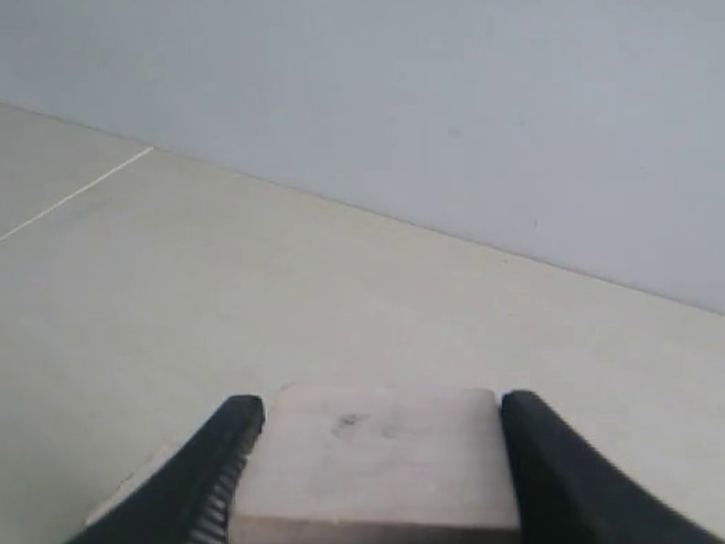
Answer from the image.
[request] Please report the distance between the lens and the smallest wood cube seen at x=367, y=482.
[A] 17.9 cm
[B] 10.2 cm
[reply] B
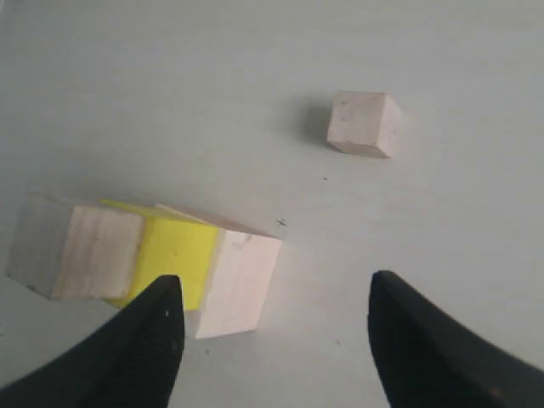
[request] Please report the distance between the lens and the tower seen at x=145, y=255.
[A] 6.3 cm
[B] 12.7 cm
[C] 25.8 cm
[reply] C
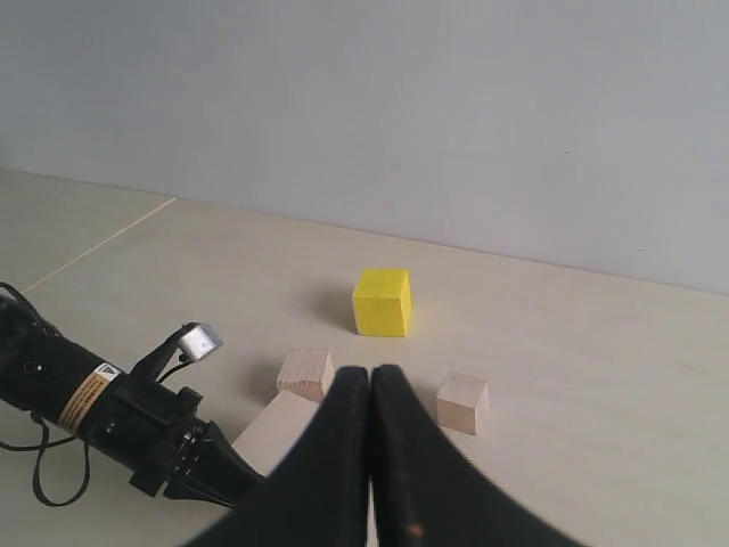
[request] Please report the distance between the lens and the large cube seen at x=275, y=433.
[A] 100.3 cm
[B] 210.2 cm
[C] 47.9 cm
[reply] C
